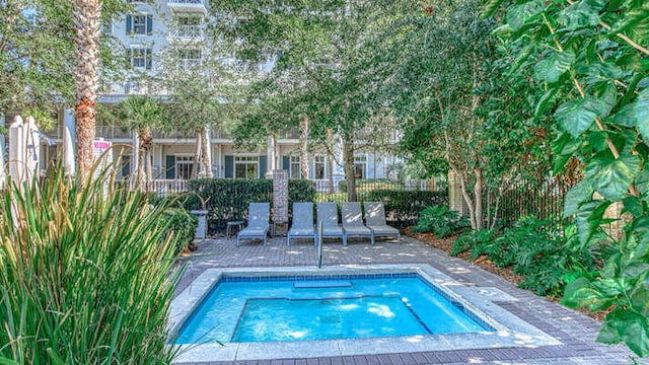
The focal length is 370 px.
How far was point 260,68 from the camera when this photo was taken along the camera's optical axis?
835 inches

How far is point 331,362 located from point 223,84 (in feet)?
57.2

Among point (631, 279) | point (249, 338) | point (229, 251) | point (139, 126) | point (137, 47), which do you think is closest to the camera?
point (631, 279)

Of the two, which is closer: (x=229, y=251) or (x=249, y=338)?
(x=249, y=338)

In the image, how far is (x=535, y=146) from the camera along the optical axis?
6.68 m

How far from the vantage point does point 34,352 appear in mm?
1315

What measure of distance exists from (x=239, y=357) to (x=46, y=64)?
11520 millimetres

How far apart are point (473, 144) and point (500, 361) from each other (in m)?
5.07

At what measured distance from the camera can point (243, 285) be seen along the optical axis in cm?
665

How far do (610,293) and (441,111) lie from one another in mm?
7910

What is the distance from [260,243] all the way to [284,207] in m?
1.47

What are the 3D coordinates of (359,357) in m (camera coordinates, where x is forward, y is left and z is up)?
(3.44, -0.32, -1.62)

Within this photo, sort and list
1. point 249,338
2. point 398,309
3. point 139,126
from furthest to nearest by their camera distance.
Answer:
point 139,126
point 398,309
point 249,338

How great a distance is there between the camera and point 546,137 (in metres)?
6.66

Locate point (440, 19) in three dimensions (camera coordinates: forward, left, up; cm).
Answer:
(732, -228, 320)

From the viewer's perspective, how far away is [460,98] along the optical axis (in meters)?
8.20

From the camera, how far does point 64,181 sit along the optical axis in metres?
1.73

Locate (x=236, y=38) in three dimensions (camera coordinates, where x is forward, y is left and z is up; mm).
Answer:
(10938, 2573, 4238)

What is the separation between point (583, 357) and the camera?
344cm

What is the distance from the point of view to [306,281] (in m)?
6.70

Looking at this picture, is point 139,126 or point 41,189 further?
point 139,126

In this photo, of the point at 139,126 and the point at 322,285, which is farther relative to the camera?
the point at 139,126

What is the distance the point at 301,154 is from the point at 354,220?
8.65 metres
